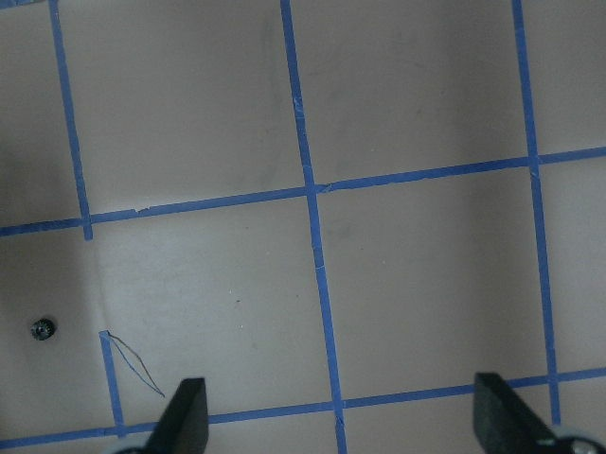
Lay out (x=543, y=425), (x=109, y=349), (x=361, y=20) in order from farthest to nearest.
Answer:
(x=109, y=349) > (x=361, y=20) > (x=543, y=425)

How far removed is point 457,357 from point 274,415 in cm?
21.4

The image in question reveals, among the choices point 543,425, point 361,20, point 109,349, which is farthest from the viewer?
point 109,349

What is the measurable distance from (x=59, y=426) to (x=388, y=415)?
14.72 inches

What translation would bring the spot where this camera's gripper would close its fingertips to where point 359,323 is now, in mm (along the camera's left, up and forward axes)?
(-48, -48, 324)

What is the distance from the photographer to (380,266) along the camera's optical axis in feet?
1.570

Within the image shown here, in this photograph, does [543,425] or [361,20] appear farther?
[361,20]

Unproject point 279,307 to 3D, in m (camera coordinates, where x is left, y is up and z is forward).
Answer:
(0.028, -0.089, 0.484)

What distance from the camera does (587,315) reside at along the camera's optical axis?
1.573 ft

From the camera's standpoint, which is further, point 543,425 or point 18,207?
point 18,207

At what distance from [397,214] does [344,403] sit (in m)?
0.219

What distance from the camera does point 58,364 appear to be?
0.493 m

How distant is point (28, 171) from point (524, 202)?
0.535 m

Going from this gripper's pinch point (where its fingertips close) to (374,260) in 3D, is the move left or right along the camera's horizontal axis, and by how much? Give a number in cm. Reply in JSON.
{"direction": "right", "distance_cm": 6.4}

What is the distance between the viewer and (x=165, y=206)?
1.565 feet

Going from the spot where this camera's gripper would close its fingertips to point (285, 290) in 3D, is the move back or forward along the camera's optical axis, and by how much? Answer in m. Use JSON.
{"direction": "forward", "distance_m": 0.322}

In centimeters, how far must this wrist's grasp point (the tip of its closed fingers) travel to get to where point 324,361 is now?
34.1

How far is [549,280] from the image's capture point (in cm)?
47.7

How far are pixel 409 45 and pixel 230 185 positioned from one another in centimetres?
23.9

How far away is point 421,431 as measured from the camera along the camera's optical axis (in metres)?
0.493

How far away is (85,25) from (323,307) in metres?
0.394

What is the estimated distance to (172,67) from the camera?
0.465 meters

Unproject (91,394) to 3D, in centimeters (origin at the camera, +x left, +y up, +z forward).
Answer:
(24.1, -19.0, 49.5)

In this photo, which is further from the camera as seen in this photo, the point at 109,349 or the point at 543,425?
the point at 109,349

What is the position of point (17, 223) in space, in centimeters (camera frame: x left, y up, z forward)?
(31.5, 0.4, 48.1)

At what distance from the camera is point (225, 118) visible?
46.9 centimetres

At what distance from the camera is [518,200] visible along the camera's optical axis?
471 millimetres
